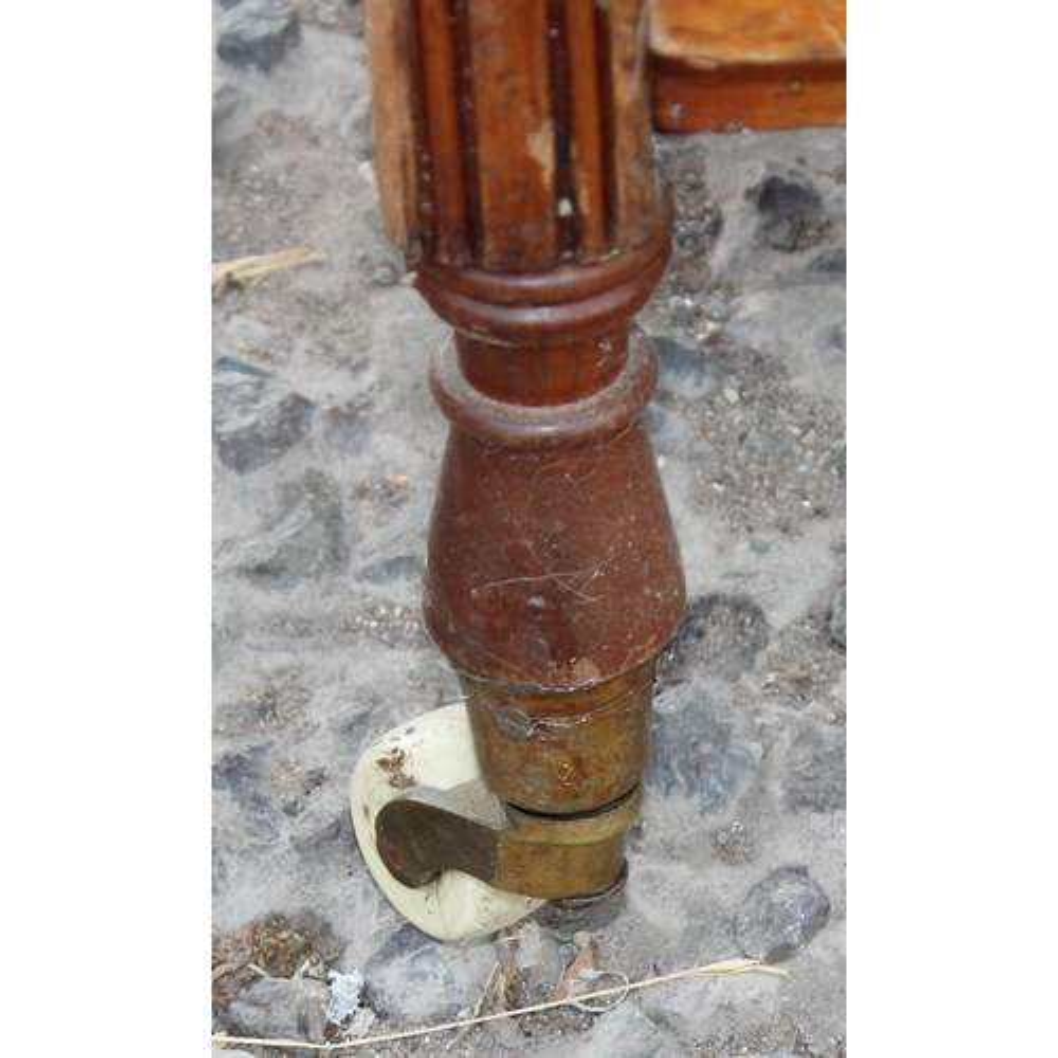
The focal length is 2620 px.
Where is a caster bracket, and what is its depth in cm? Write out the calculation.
Pixel: (504, 843)
Opposite edges: (375, 830), (623, 853)
Size in the image = √((623 − 375)² + (853 − 830)²) = 249 px
True size ≈ 5.5 cm
Depth = focal length × true size ÷ size in the image = 2620 × 5.5 ÷ 249 = 57.9 cm
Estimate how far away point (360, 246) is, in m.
0.789
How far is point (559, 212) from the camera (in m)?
0.466
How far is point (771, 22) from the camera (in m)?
0.458
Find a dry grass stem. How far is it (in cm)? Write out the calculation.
Pixel: (521, 1010)
Opposite edges: (212, 1040), (779, 968)
Size in the image = √((779 − 212)² + (1040 − 968)²) = 572 px
True size ≈ 13.4 cm
Depth = focal length × true size ÷ size in the image = 2620 × 13.4 ÷ 572 = 61.4 cm
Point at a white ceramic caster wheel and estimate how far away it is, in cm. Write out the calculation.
Pixel: (441, 771)
Opposite edges: (400, 726), (462, 938)
Size in the image = √((462 − 400)² + (938 − 726)²) = 221 px
True size ≈ 5.1 cm
Depth = focal length × true size ÷ size in the image = 2620 × 5.1 ÷ 221 = 60.5 cm
